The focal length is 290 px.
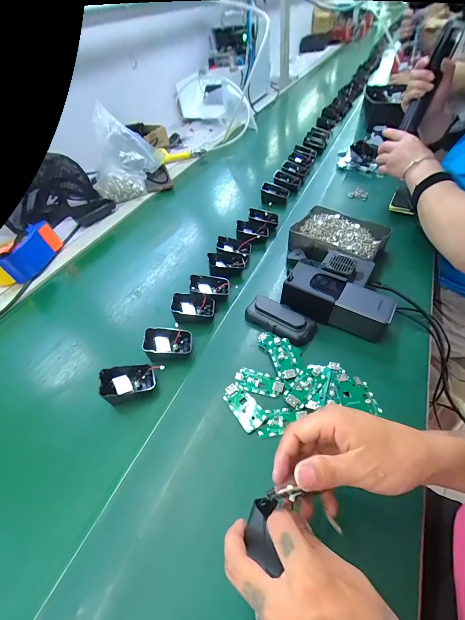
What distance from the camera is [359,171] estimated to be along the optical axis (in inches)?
32.54

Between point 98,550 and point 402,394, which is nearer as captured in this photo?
point 98,550

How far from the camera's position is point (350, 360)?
1.350 feet

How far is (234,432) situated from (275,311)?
185mm

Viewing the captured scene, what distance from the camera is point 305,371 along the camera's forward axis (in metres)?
0.39

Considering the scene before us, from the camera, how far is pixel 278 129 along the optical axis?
1581 mm

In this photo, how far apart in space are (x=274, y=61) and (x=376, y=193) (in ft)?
4.05

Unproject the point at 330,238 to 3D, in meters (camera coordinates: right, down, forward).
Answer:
(0.189, -0.139, 0.563)

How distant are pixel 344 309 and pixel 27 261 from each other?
63.6 centimetres

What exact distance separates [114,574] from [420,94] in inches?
37.08

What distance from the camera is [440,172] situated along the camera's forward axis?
20.64 inches

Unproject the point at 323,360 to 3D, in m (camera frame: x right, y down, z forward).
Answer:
(0.127, 0.071, 0.409)

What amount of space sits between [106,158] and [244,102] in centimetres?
61.3

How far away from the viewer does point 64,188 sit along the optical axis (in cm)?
83.1

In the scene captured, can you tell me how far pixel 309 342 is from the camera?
0.43m

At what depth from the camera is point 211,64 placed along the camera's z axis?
4.261 feet

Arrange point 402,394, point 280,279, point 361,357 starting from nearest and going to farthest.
point 402,394 < point 361,357 < point 280,279

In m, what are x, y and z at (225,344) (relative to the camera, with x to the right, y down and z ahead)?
(-0.012, 0.056, 0.479)

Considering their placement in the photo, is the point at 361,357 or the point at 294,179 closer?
the point at 361,357

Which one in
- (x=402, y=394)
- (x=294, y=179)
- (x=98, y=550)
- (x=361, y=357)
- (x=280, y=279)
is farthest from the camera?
(x=294, y=179)

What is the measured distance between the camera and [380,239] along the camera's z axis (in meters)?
0.57

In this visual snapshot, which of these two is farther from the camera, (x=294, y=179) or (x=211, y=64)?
(x=211, y=64)

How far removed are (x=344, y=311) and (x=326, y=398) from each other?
0.415 feet
